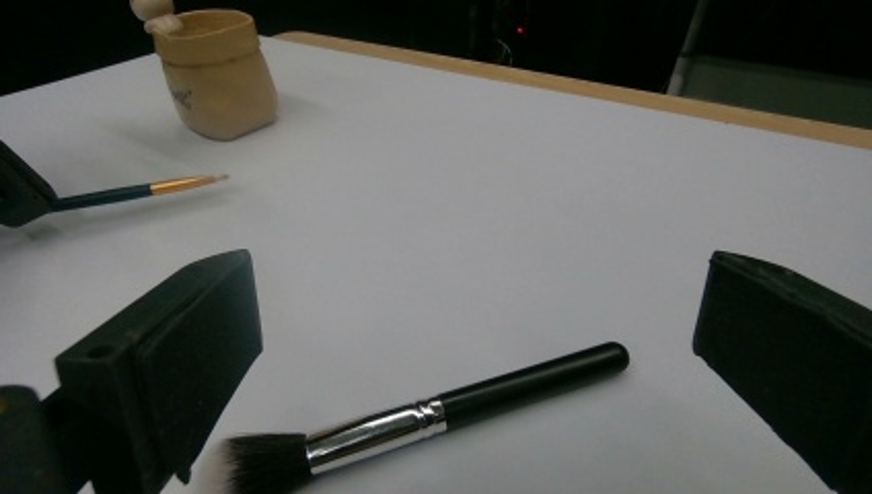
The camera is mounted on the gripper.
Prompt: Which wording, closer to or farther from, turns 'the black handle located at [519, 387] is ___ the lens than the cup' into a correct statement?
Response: Closer to.

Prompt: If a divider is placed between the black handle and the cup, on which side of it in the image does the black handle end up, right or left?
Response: Right.

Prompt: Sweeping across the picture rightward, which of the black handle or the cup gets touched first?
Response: The cup.

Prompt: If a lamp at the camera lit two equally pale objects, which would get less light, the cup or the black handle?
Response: The cup.

